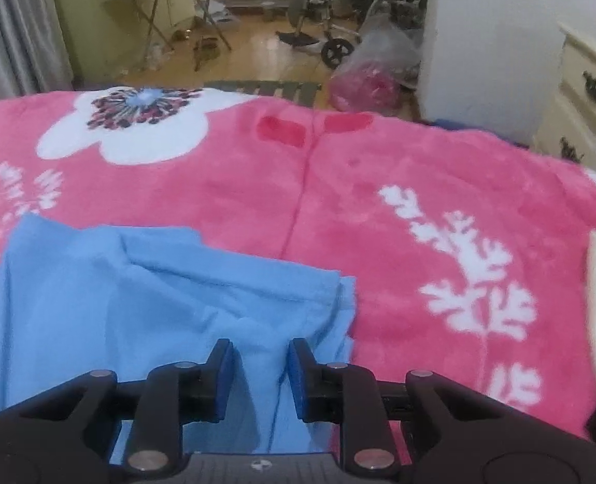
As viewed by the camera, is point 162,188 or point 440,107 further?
point 440,107

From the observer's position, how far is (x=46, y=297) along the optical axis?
188 mm

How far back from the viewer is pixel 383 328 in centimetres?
19.1

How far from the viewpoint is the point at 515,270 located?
216 mm

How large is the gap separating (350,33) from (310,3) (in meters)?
0.240

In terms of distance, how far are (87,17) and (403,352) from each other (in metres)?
1.984

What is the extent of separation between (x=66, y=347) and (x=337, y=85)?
1.382 m

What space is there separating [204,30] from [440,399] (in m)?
2.697

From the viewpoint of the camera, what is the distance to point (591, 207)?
25.5cm

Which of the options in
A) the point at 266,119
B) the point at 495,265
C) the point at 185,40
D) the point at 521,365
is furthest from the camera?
the point at 185,40

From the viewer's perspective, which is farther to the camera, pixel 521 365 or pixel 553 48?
pixel 553 48

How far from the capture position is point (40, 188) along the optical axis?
0.278 m

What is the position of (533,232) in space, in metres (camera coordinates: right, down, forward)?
(0.168, -0.008, 0.238)

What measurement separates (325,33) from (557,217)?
65.76 inches

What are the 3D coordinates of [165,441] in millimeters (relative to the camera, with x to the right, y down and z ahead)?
(-23, 36, 59)

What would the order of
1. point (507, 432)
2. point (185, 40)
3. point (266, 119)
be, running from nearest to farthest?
1. point (507, 432)
2. point (266, 119)
3. point (185, 40)

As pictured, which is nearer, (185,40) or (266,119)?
(266,119)

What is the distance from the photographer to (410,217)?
0.248m

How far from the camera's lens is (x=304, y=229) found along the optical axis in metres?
0.241

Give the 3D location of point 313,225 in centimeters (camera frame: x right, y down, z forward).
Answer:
(1.0, -1.1, 24.4)

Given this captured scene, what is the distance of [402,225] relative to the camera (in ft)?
0.797

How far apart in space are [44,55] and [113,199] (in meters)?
1.588

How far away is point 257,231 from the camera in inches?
9.48
